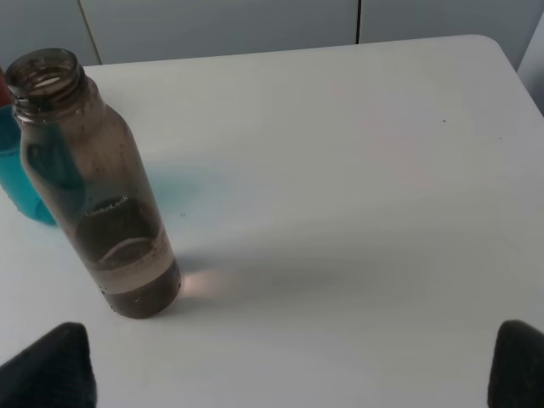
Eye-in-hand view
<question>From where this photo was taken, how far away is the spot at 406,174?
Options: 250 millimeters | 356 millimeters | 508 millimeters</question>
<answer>508 millimeters</answer>
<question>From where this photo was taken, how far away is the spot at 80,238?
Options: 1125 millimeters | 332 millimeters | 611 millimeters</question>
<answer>332 millimeters</answer>
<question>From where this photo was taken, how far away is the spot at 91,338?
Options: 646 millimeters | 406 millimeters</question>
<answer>406 millimeters</answer>
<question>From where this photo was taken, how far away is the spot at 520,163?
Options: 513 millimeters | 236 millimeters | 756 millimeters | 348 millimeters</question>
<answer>513 millimeters</answer>
